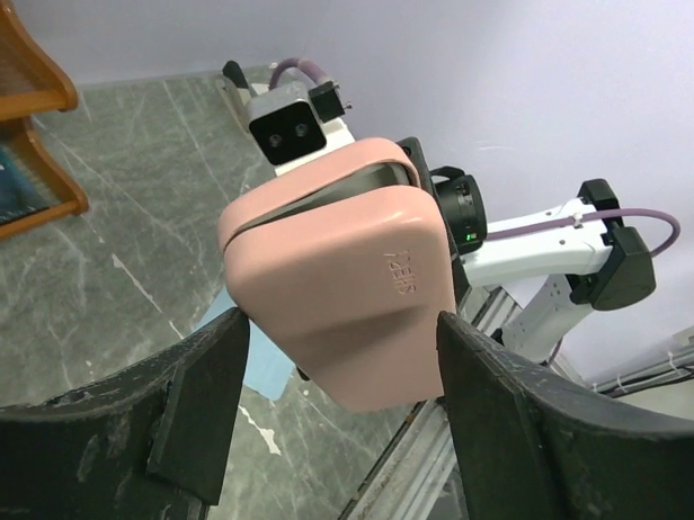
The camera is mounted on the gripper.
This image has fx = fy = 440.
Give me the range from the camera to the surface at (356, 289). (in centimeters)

12.9 cm, roughly.

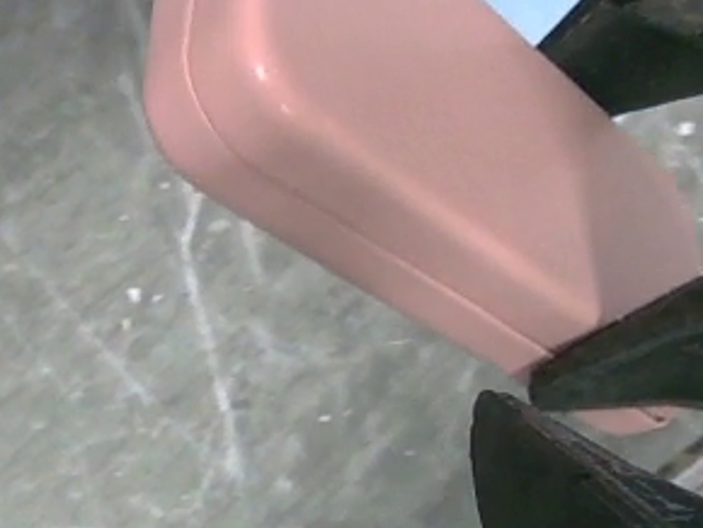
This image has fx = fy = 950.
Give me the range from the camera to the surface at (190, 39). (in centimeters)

15.2 cm, roughly.

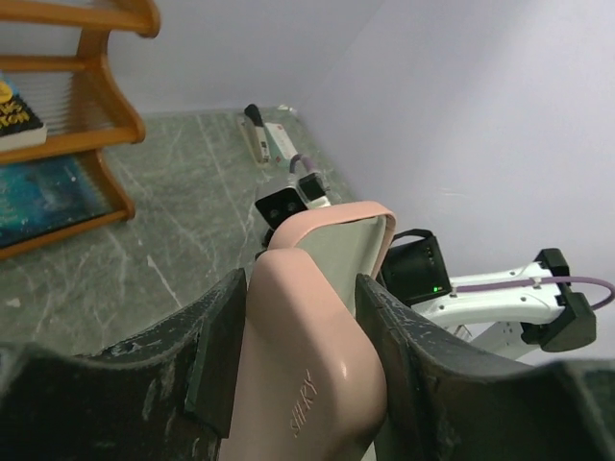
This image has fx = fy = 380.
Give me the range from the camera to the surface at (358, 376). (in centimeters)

10.5 cm, roughly.

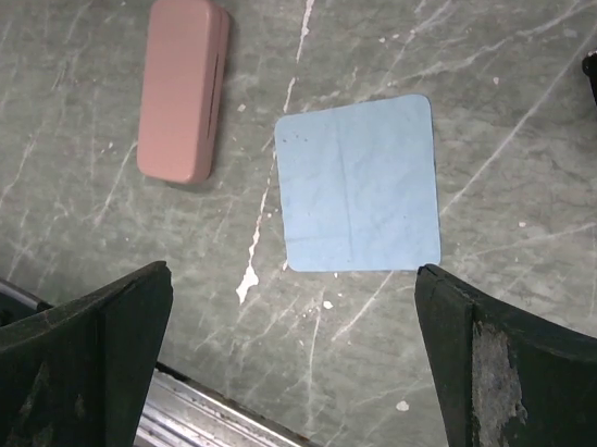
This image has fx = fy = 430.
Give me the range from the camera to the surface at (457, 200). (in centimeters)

32.9 cm, roughly.

